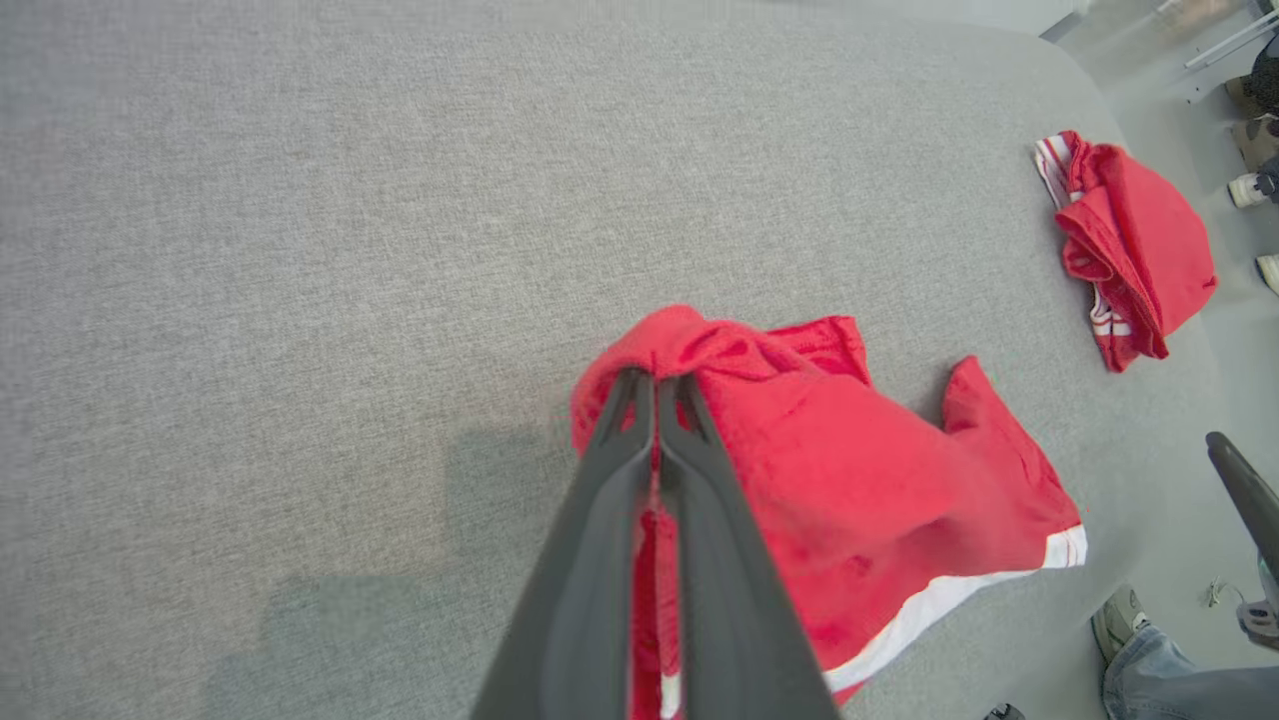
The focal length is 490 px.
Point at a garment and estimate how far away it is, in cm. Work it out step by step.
Position in the image: (1134, 251)
Opposite edges: (1093, 145), (1169, 334)
Apparent size = √((1169 - 1093)² + (334 - 145)²) = 204 px
True size ≈ 15.7 cm
Distance = focal length × true size / apparent size = 490 × 15.7 / 204 = 37.7 cm
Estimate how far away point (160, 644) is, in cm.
14.9
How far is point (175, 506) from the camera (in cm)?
15.8
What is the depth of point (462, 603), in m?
0.181
